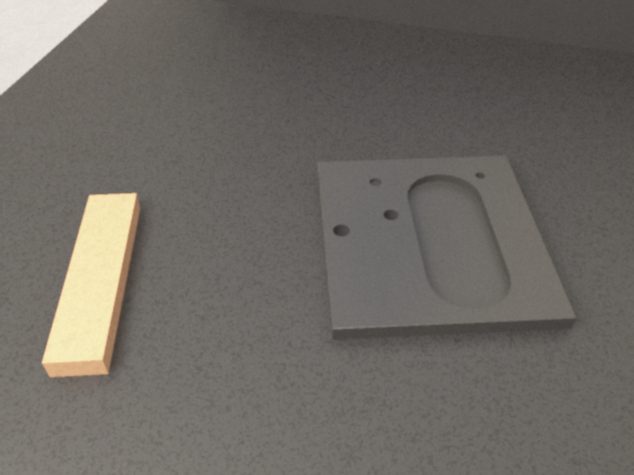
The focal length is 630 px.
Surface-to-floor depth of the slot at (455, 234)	0.6 cm
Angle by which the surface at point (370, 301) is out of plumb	90°
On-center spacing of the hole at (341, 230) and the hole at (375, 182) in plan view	5.7 cm
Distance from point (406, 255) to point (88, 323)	19.9 cm
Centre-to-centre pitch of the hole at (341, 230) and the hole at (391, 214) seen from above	3.8 cm
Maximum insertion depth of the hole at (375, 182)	0.3 cm
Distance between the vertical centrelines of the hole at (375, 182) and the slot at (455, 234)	7.4 cm
